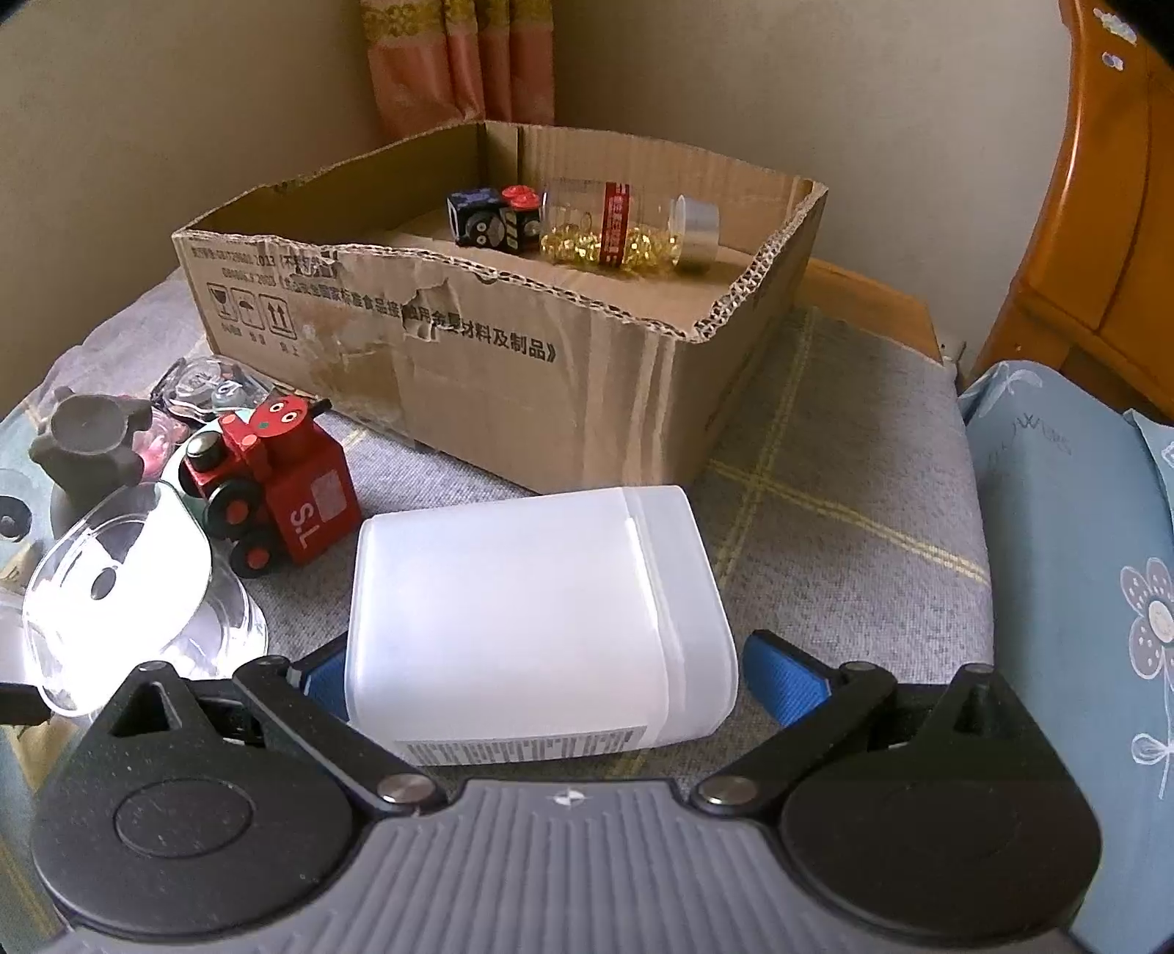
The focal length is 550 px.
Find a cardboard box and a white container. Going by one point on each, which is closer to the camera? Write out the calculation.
Cardboard box: at (548, 376), depth ~ 14.1 cm
White container: at (564, 624), depth ~ 10.9 cm
Comparison: 10.9 < 14.1
Closer to the camera: white container
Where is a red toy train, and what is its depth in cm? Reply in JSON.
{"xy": [275, 485], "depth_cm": 14.1}
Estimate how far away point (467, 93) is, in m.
0.530
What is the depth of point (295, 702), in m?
0.073
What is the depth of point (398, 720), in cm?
9.7
